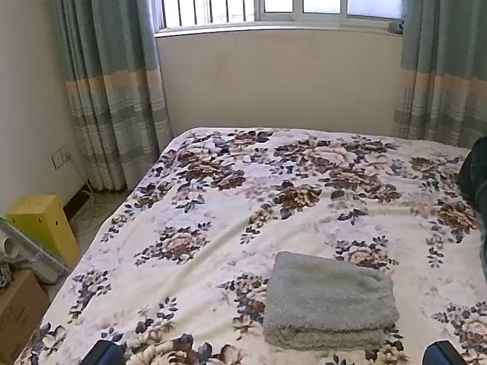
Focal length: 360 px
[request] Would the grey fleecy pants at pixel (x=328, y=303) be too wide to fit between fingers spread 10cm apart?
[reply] Yes
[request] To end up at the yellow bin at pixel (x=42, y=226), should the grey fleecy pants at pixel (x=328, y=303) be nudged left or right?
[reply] Left
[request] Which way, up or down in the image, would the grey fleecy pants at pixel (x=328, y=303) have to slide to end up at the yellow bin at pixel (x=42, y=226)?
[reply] Up
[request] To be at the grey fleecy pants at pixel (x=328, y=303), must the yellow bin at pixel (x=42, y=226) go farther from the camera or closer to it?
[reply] Closer
